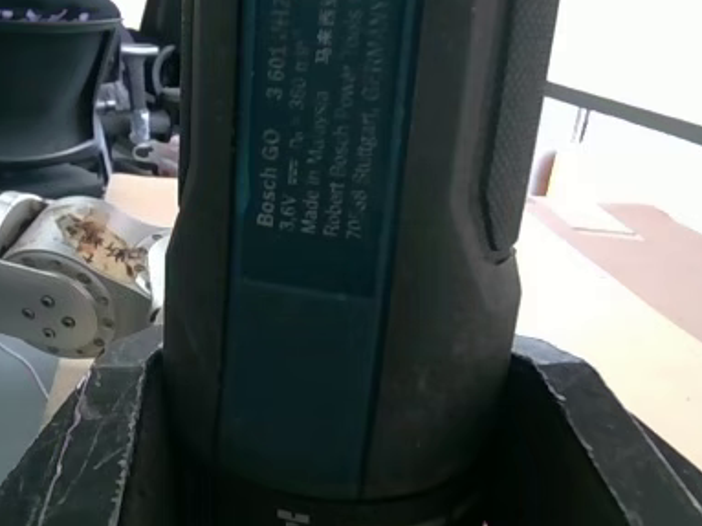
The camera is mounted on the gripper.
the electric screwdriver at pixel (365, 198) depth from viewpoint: 2.4 inches
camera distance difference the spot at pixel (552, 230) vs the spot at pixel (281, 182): 24.6 inches
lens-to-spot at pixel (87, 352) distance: 11.0 inches
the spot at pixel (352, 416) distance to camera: 2.7 inches
